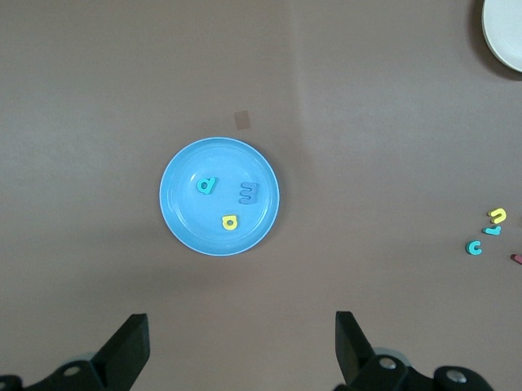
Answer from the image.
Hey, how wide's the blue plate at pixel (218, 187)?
0.197 m
